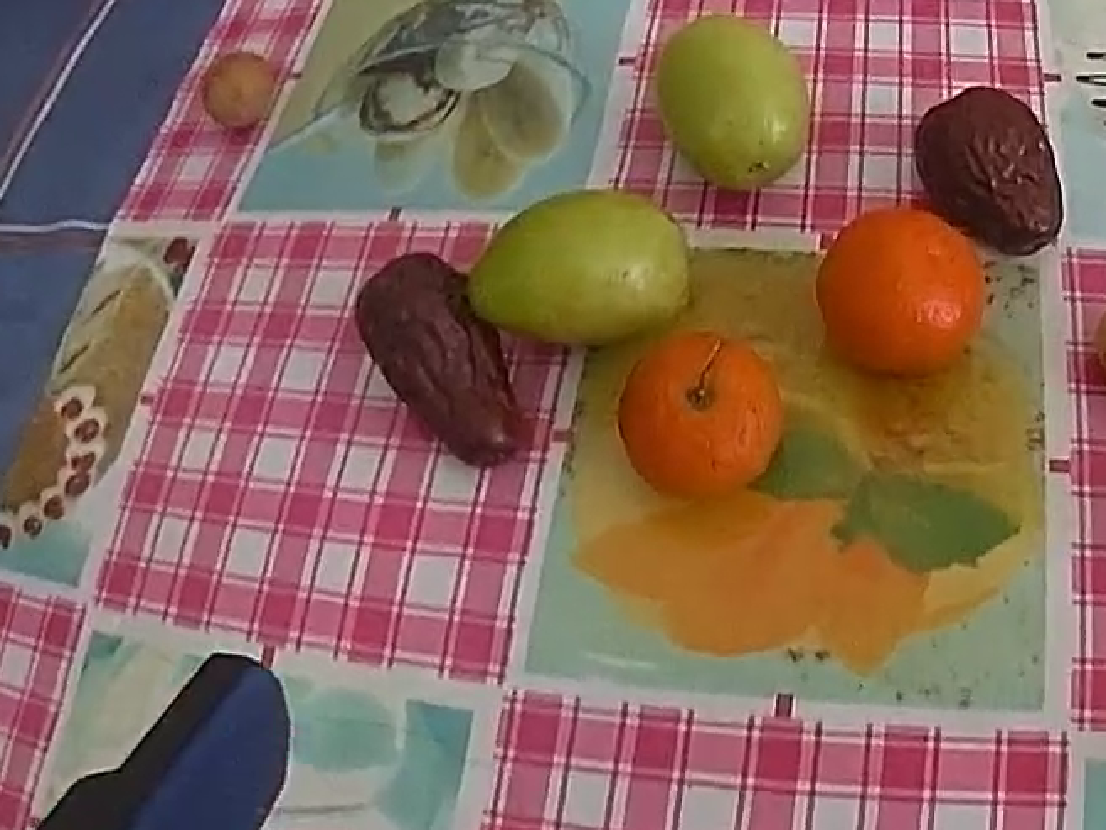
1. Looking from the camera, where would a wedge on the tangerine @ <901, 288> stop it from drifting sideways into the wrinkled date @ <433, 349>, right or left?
left
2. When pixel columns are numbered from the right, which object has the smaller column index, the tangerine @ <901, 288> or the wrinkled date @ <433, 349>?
the tangerine
